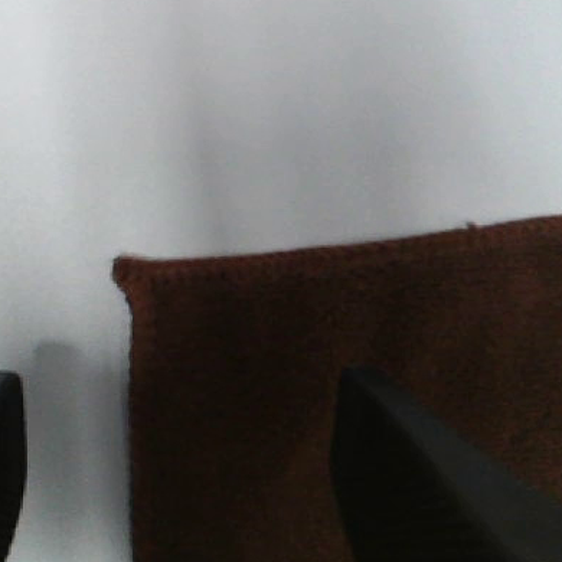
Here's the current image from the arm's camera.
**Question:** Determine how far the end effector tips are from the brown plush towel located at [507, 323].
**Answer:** 74 millimetres

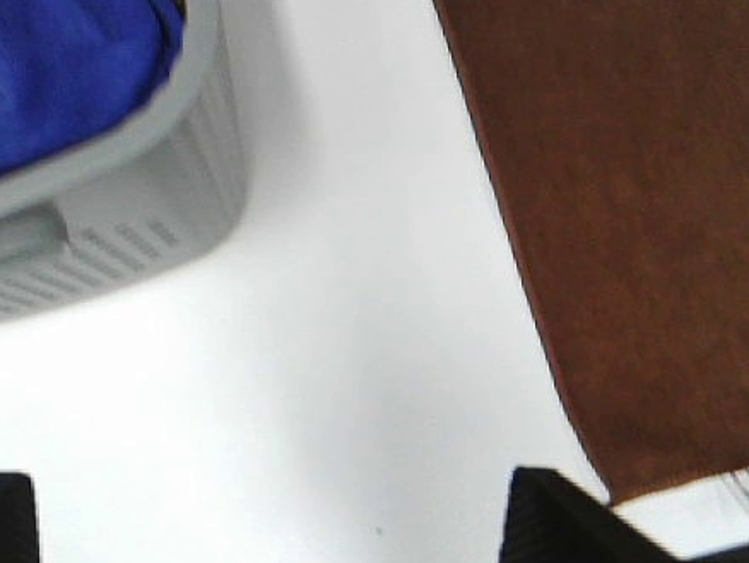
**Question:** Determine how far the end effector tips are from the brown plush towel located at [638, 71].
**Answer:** 384 millimetres

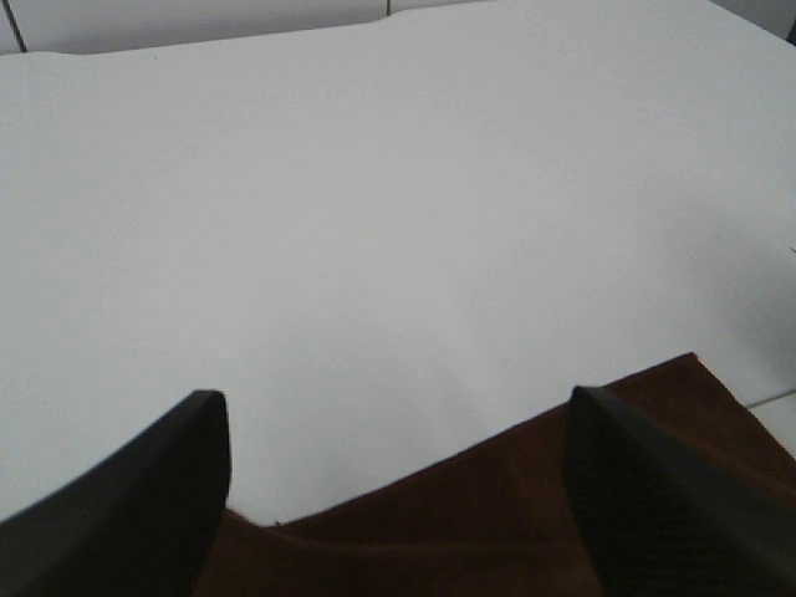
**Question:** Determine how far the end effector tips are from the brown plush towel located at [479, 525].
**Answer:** 205 millimetres

